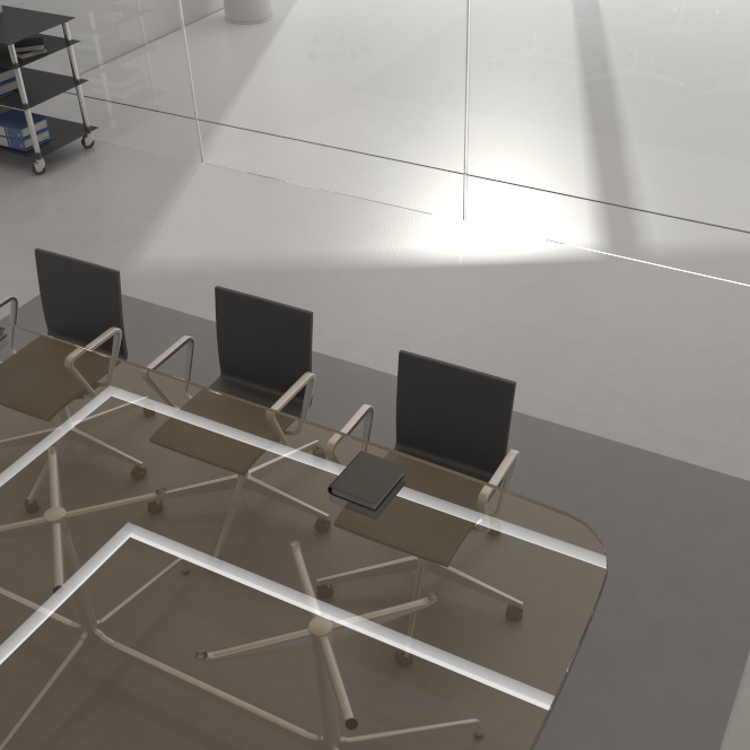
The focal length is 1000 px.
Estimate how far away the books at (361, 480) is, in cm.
296.6
